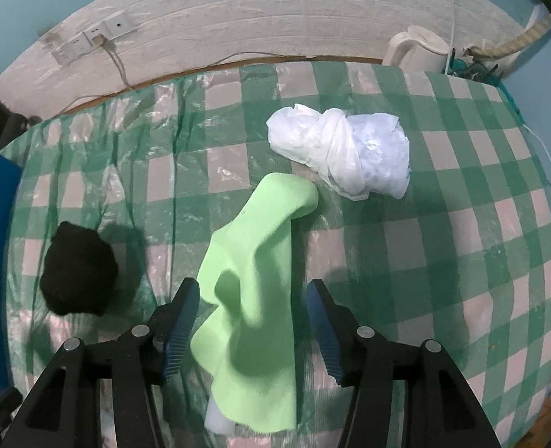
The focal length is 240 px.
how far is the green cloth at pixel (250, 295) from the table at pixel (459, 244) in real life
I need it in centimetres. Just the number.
15.8
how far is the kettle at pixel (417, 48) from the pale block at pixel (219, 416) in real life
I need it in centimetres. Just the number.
70.7
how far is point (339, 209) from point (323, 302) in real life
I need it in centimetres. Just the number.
7.9
